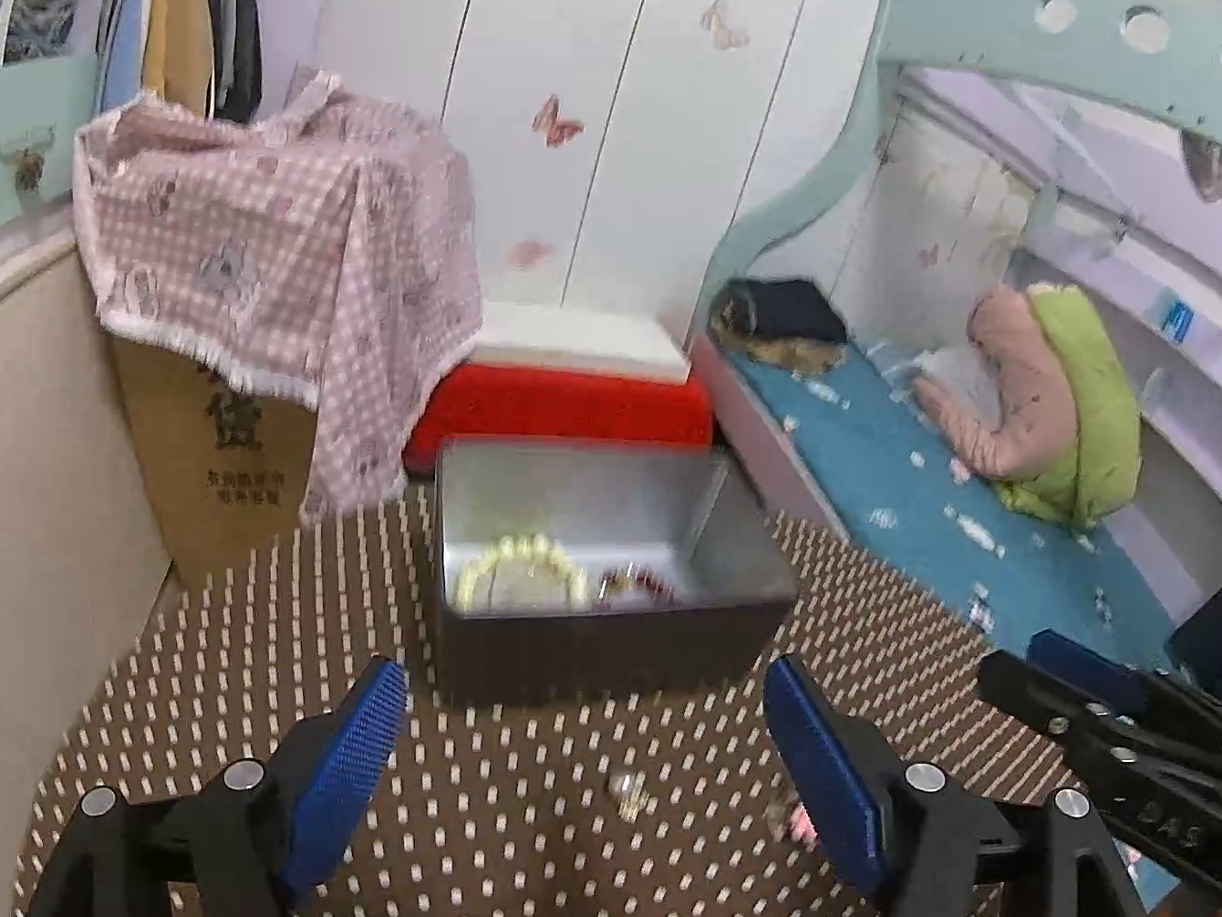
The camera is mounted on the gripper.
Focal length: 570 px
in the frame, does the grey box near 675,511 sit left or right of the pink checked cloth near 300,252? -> right
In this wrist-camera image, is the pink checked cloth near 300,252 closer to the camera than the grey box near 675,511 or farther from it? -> farther
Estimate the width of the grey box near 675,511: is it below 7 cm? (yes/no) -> no
